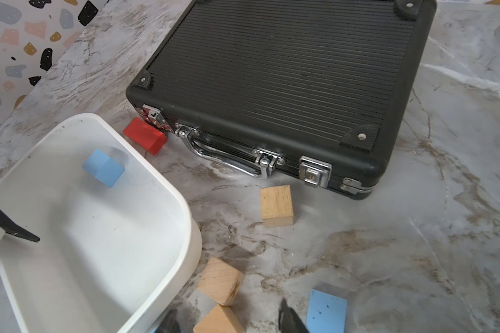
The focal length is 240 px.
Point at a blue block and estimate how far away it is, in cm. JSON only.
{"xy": [99, 165], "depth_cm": 28.6}
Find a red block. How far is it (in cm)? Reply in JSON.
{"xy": [140, 131], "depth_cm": 32.8}
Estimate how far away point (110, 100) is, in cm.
39.5
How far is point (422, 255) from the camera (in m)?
0.21
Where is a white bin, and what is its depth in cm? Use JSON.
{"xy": [92, 283], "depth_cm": 26.3}
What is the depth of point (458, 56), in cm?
27.5
